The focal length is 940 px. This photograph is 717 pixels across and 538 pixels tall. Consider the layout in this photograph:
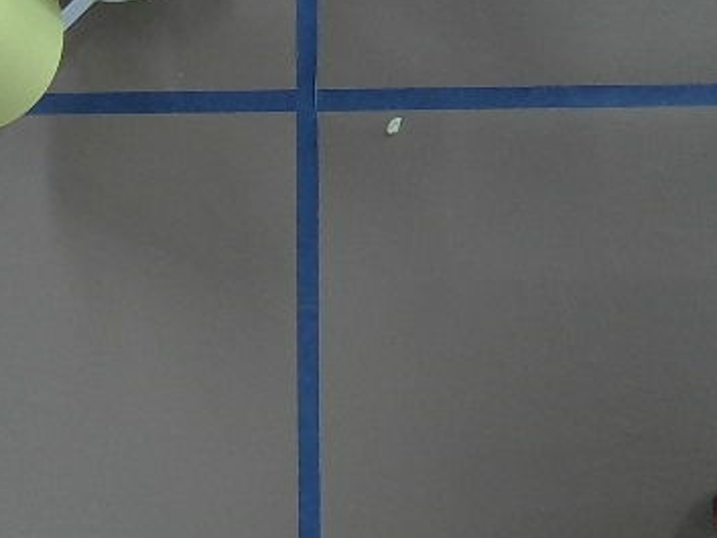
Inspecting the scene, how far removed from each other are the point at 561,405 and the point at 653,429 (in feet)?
0.137

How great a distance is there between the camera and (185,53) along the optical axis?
425 mm

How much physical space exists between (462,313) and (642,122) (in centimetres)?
11.6

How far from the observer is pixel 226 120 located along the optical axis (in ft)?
1.394

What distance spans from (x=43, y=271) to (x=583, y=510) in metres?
0.265

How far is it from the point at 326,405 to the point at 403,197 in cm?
9.9

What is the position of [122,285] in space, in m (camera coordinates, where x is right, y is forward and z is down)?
(-0.106, 0.419, 0.007)

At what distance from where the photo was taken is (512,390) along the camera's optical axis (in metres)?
0.426

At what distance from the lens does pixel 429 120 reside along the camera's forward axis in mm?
430

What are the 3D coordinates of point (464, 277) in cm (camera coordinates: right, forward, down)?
(4.7, 42.7, 0.4)

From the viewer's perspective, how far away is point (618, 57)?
43.5cm

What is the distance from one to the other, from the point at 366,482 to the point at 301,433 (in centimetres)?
3.6

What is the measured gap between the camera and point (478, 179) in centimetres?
42.9

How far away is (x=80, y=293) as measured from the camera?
41.8 cm

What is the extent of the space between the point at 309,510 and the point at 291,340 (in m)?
0.077

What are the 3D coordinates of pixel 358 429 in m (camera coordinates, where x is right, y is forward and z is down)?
(0.000, 0.422, 0.072)

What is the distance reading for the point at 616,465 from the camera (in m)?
0.427

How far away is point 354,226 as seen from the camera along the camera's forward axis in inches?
16.76
